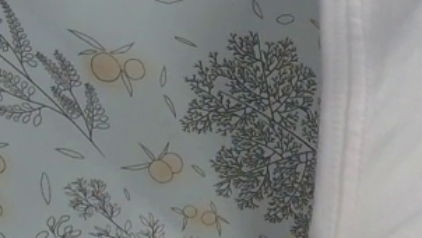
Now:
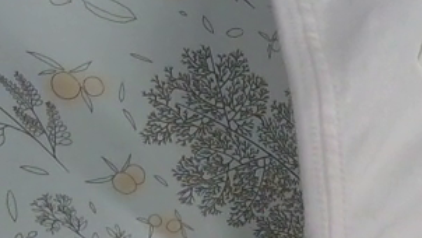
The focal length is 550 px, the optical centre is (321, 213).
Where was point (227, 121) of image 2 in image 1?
[270, 112]
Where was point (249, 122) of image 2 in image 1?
[294, 115]
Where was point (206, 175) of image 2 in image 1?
[245, 168]
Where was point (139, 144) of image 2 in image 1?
[178, 132]
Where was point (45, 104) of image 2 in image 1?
[84, 85]
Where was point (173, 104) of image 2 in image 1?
[216, 92]
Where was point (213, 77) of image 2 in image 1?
[259, 65]
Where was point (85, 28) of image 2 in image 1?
[129, 8]
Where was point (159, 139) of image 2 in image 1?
[199, 127]
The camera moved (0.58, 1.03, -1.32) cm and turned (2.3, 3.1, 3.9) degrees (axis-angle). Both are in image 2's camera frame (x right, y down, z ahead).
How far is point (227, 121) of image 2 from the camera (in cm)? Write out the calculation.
Match in image 1: (270, 112)
Lens distortion: small
With the camera's turn undone = (270, 112) rotated by (-2.3, -3.1, -3.9) degrees = (234, 139)
Disparity in y = 139 - 121 = 18 px
Pixels from centre = 139 - 213 = -74 px
Depth = (focal length · move down - pixels from centre · move ahead) / disparity = (550 · 1.03 - (-74) · (-1.32)) / 18 = (566.5 - 97.68) / 18 = 468.82 / 18 = 26.0 cm
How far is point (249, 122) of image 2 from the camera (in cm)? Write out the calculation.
Match in image 1: (294, 115)
Lens distortion: small
With the camera's turn undone = (294, 115) rotated by (-2.3, -3.1, -3.9) degrees = (258, 140)
Disparity in y = 140 - 122 = 18 px
Pixels from centre = 140 - 213 = -73 px
Depth = (focal length · move down - pixels from centre · move ahead) / disparity = (550 · 1.03 - (-73) · (-1.32)) / 18 = (566.5 - 96.36) / 18 = 470.14 / 18 = 26.1 cm
